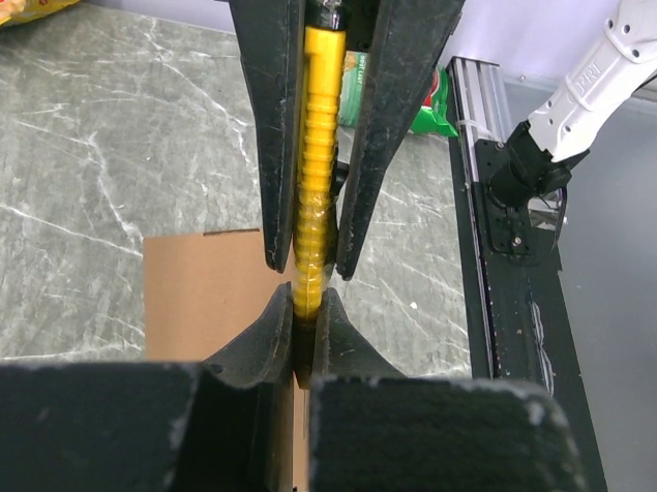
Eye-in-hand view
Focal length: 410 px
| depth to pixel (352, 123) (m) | 0.59 |
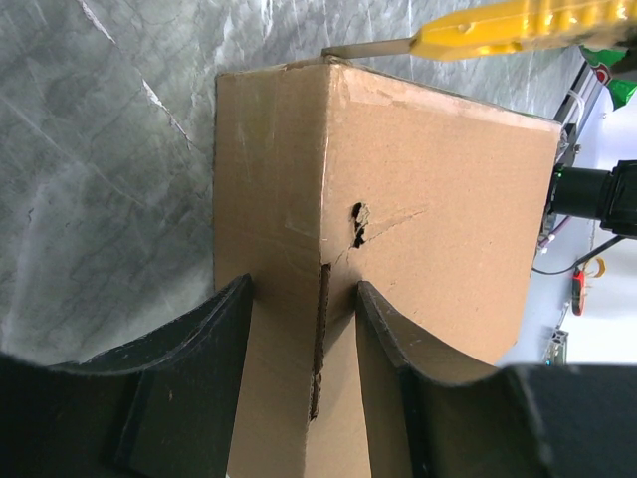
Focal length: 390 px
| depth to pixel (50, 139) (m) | 0.12 |
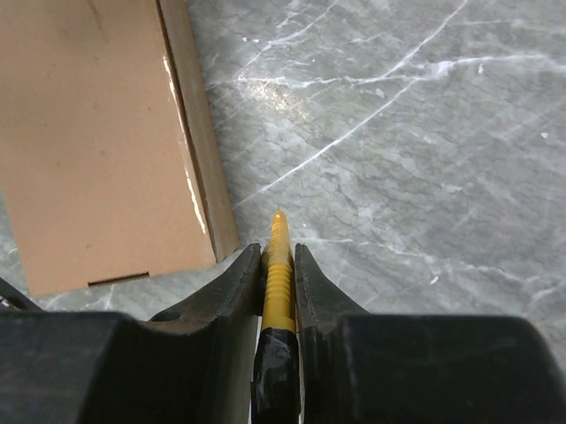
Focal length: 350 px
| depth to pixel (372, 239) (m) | 0.32 |
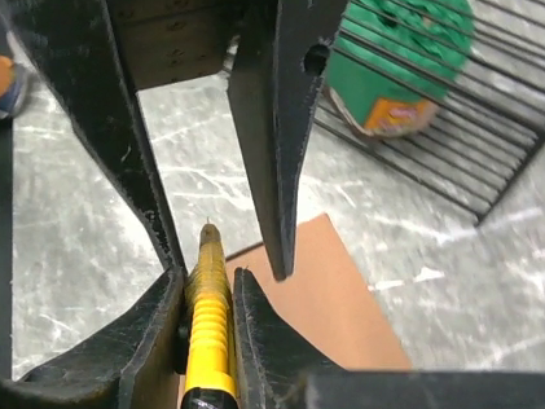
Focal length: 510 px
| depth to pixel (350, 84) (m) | 0.48 |
